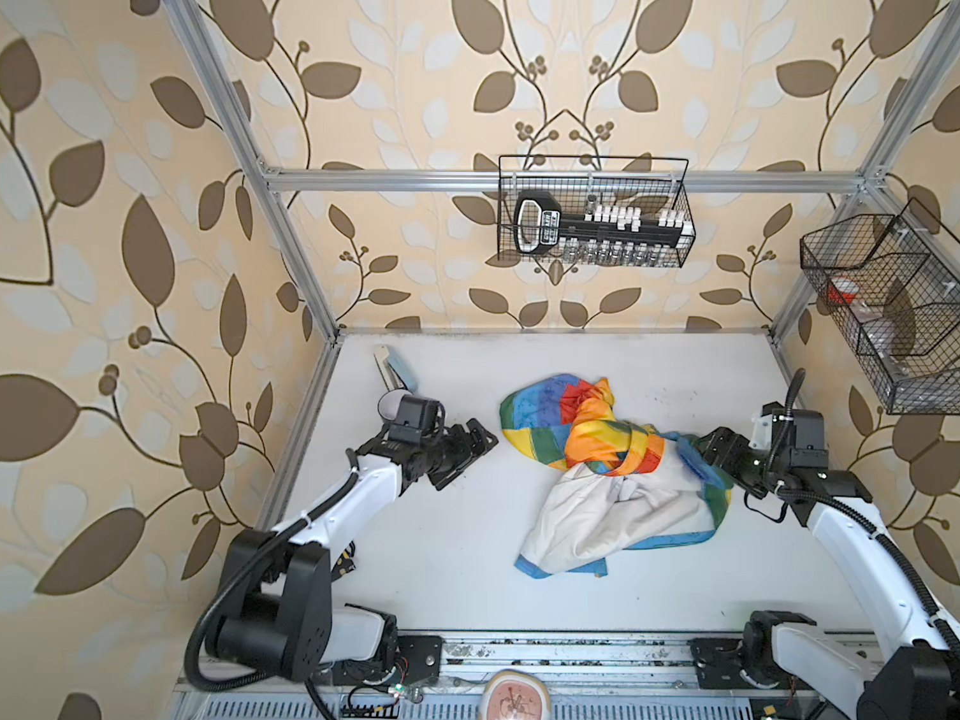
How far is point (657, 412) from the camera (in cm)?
106.9
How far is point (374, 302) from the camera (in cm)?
119.8
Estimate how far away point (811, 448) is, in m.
0.631
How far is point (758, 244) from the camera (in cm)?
106.8
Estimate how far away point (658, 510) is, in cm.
89.9
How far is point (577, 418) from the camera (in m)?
1.003
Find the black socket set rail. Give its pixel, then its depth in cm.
(600, 234), 85.0 cm
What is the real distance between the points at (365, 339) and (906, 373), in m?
1.128
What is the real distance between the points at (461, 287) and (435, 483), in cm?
54.2
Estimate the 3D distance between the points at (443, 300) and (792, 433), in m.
0.843
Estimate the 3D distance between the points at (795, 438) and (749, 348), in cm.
63.5
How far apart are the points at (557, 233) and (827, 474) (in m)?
0.574
